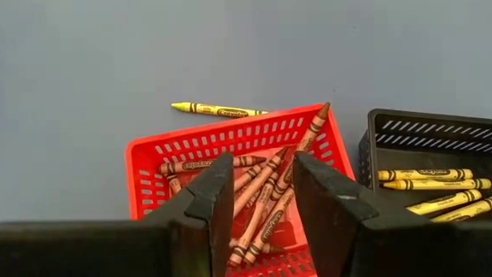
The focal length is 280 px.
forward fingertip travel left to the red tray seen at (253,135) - 11.0 cm
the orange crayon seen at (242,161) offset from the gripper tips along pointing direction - 11.8 cm
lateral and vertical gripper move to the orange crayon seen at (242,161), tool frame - left 0.5 cm / down 5.9 cm
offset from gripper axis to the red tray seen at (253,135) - right 0.3 cm / down 3.2 cm
